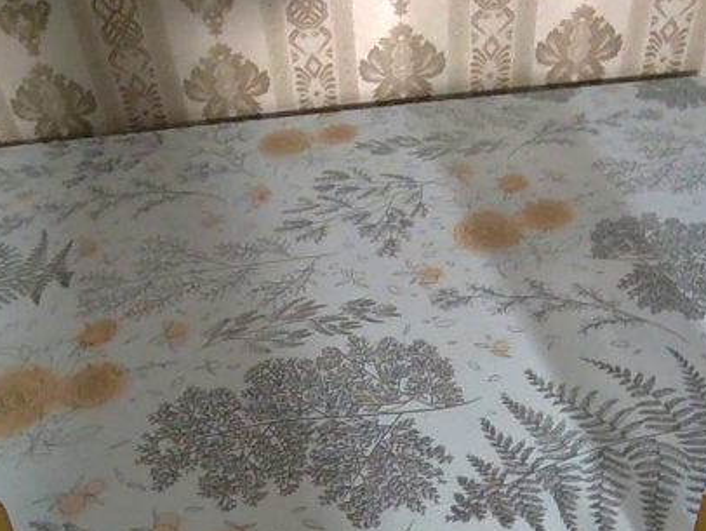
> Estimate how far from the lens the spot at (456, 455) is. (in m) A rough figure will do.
0.30 m
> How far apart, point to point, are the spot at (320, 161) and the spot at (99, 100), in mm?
198 mm
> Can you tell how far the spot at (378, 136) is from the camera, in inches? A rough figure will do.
20 in
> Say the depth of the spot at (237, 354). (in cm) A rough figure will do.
36 cm
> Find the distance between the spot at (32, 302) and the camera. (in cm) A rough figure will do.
40 cm
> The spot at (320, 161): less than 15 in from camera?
nope
